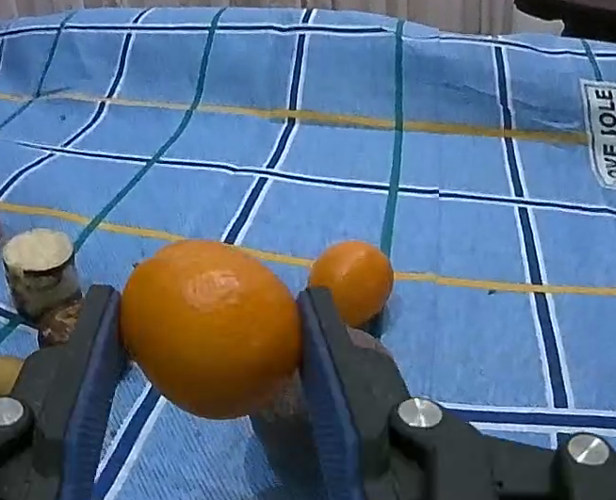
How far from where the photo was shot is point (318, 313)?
4.44 inches

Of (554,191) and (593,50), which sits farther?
(593,50)

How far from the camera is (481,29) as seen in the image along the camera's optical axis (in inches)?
87.83

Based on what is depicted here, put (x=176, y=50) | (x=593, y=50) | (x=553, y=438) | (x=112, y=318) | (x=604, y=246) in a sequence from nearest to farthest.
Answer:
(x=112, y=318) → (x=553, y=438) → (x=604, y=246) → (x=593, y=50) → (x=176, y=50)

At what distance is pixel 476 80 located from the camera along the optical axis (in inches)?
15.31

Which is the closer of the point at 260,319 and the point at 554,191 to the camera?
the point at 260,319

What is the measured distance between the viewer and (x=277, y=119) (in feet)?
1.347

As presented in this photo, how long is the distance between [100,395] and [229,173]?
0.269 meters

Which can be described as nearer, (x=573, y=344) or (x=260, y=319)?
(x=260, y=319)

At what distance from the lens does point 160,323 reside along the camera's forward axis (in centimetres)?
10.8

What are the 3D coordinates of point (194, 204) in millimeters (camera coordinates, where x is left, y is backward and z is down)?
(64, -321, -25)

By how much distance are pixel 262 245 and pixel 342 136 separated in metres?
0.133

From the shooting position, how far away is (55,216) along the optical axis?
1.009ft

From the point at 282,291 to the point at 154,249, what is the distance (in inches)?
7.27

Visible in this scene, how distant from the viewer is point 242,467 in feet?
0.614

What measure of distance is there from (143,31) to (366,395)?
44.8 centimetres

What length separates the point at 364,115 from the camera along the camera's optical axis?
1.323 ft

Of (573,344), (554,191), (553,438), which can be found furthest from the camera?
(554,191)

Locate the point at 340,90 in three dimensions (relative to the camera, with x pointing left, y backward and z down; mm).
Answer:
(-25, -412, -115)

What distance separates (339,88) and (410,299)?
20.9 centimetres

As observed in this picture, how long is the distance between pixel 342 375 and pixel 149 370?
0.040 meters

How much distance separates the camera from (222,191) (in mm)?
335

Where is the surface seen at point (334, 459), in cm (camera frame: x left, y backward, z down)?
(-0.5, -8.7, 3.3)
